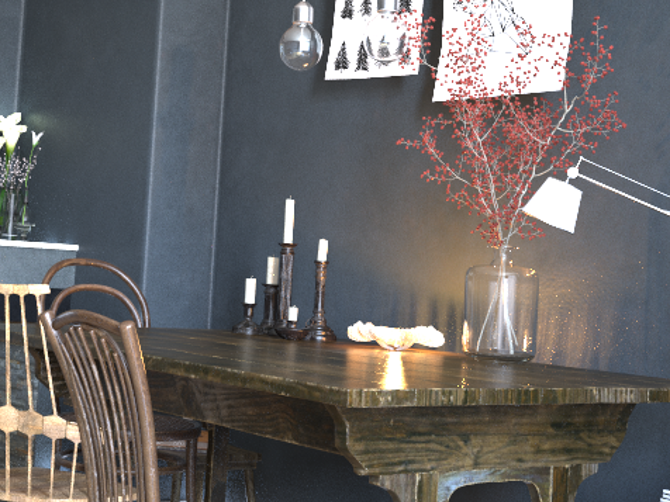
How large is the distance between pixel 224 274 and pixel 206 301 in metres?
0.13

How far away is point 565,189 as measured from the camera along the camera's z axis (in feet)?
8.79

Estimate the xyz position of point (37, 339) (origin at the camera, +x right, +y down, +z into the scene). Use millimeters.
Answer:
(-710, 213, 2941)

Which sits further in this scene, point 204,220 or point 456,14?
point 204,220

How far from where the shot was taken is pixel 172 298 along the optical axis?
14.6 ft

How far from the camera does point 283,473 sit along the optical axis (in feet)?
13.7

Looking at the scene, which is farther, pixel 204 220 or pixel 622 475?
pixel 204 220

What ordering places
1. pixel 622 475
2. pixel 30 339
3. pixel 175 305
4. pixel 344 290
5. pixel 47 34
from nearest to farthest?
pixel 30 339 → pixel 622 475 → pixel 344 290 → pixel 175 305 → pixel 47 34

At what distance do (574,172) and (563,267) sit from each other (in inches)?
27.9

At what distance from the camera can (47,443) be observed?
4.74 meters

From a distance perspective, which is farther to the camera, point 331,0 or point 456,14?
point 331,0

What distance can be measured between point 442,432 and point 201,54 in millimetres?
2384

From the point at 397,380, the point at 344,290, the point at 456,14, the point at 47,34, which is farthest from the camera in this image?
the point at 47,34

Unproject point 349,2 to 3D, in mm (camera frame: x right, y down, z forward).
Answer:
(46, -783, 3918)

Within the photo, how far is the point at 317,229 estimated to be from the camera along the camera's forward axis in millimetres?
4128

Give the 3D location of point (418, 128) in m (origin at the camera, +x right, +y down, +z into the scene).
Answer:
(0.25, -0.37, 3.80)

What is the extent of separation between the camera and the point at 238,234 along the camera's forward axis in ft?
14.6

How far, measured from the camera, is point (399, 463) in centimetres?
242

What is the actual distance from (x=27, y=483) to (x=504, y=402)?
4.02 feet

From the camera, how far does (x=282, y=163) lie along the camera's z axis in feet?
14.1

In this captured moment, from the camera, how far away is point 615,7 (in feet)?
10.8

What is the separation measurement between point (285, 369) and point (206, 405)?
450 millimetres

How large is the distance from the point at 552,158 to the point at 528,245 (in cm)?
42
